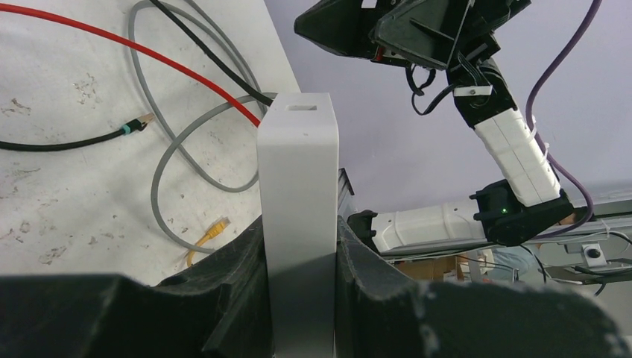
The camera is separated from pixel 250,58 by 63.8cm.
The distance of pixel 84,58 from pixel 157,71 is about 9.4cm.
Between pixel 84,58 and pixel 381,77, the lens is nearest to pixel 84,58.
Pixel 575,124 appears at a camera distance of 76.4cm.
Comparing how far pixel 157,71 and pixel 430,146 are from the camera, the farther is pixel 430,146.
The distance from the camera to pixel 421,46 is 26.4cm.
